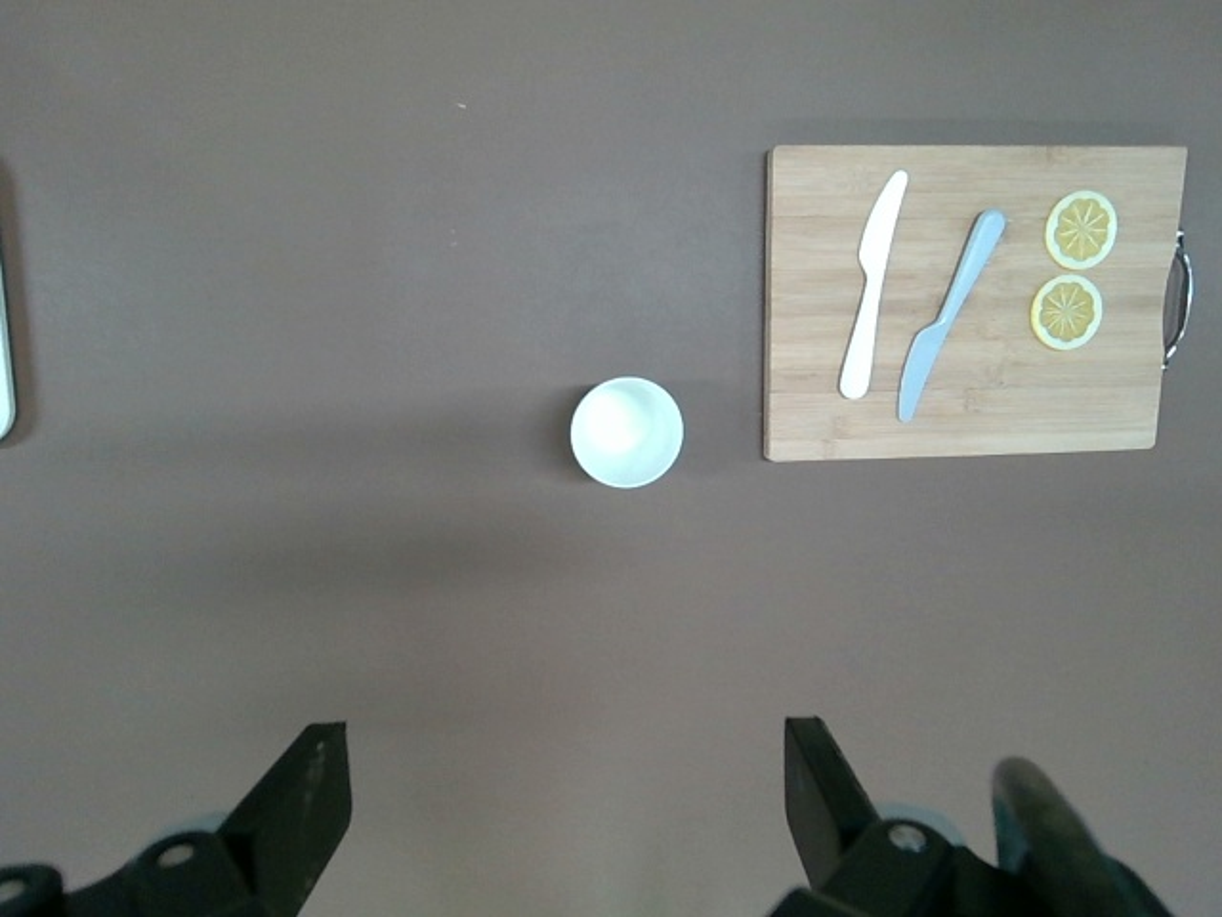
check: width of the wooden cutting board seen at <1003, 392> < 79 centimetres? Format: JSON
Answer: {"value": true}
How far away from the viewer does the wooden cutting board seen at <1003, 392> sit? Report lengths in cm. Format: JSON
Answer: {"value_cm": 59.2}
